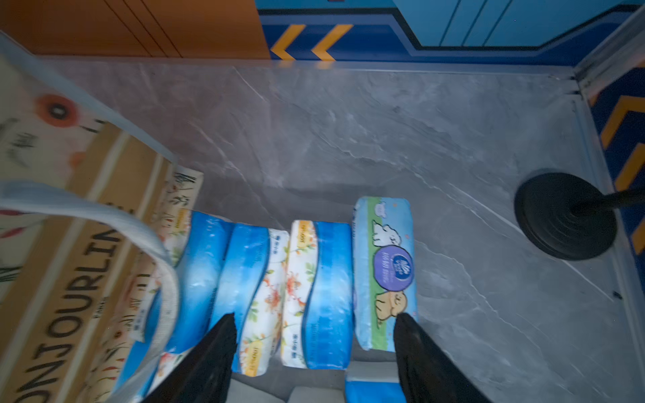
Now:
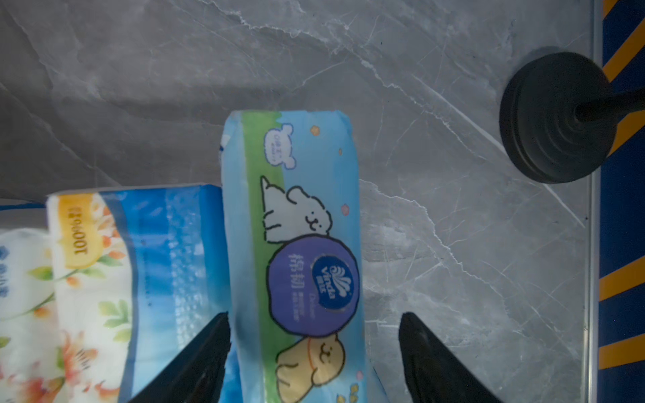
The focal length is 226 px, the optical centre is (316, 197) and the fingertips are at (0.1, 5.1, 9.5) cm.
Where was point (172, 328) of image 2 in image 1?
[329, 280]
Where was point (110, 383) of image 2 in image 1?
[302, 299]
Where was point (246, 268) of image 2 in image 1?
[364, 255]
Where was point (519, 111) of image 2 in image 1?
[526, 206]
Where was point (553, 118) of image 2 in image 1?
[553, 212]
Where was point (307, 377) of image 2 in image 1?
[389, 310]
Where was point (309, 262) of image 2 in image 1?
[391, 257]
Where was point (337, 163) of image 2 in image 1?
[403, 218]
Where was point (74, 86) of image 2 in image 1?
[272, 181]
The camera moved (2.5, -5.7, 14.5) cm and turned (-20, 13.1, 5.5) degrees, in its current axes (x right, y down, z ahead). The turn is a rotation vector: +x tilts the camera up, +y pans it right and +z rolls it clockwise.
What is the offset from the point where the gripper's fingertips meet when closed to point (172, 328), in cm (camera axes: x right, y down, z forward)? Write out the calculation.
Match in image 1: (329, 280)
Lens distortion: small
With the camera's turn undone = (329, 280) rotated by (20, -13.1, -5.5) degrees = (281, 199)
Shift in y = 199 − 328 = -129 px
Pixels from centre = 199 − 197 = 2 px
Depth = (focal length × move down − pixels from centre × move ahead) ÷ shift = (226 × (-5.7) − 2 × 14.5) ÷ (-129) = (-1288.2 − 29) ÷ (-129) = -1317.2 ÷ (-129) = 10.2 cm
Right of the camera ≈ -6.5 cm
Down from the camera ≈ 5.5 cm
Offset = (right, down, depth) − fingertips = (-6.5, 5.5, 10.2) − (0.1, 5.1, 9.5) = (-6.6, 0.4, 0.7) cm
Would the fingertips close on that exact spot? no
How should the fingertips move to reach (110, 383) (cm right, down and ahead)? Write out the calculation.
Match in image 1: (302, 299)
Lens distortion: small
With the camera's turn undone = (302, 299) rotated by (20, -13.1, -5.5) degrees = (258, 219)
Shift in y = 219 − 383 = -164 px
Pixels from centre = 219 − 197 = 22 px
Depth = (focal length × move down − pixels from centre × move ahead) ÷ shift = (226 × (-5.7) − 22 × 14.5) ÷ (-164) = (-1288.2 − 319) ÷ (-164) = -1607.2 ÷ (-164) = 9.8 cm
Right of the camera ≈ -9.0 cm
Down from the camera ≈ 7.5 cm
Offset = (right, down, depth) − fingertips = (-9.0, 7.5, 9.8) − (0.1, 5.1, 9.5) = (-9.1, 2.4, 0.3) cm
Would the fingertips close on that exact spot? no
